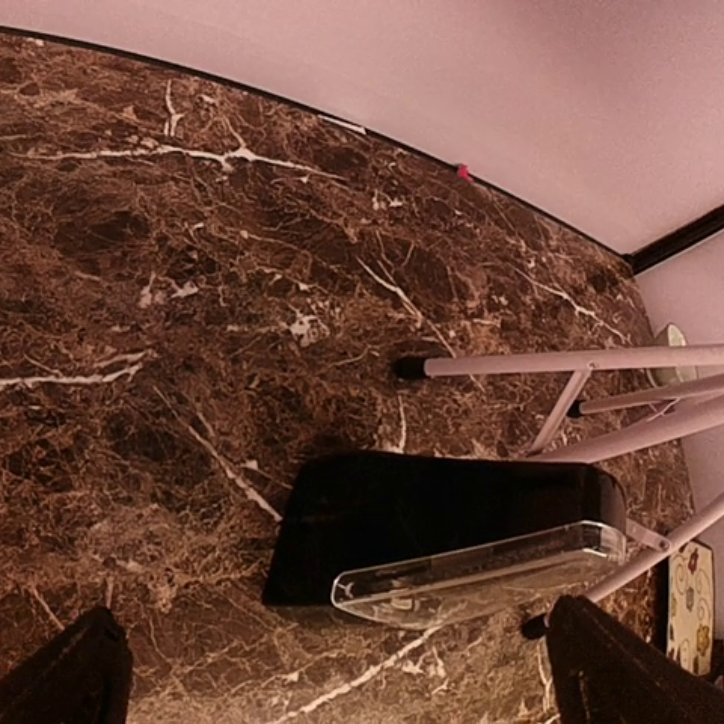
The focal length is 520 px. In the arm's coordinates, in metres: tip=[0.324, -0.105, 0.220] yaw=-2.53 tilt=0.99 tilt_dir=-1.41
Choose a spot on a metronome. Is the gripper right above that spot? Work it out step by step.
Metronome: at (441, 513)
Going straight down, the gripper lands at: (132, 598)
Offset right in the picture ≈ 0.112 m
Offset up in the picture ≈ 0.043 m
Picture right, in the arm's axes = (cos(yaw), sin(yaw)) = (cos(-2.53), sin(-2.53)) = (-0.819, -0.574)
Picture up, in the arm's axes = (-sin(yaw), cos(yaw)) = (0.574, -0.819)
Move = offset right × picture right + offset up × picture up = 0.112 × (-0.819, -0.574) + 0.043 × (0.574, -0.819) = (-0.067, -0.100) m
Target = tip + move = (0.324, -0.105) + (-0.067, -0.100) = (0.257, -0.205) m
Distance to move = √((-0.067)² + (-0.100)²) = 0.120 m
Lined up (within 0.02 m)? 0.120 ≥ 0.02, so no
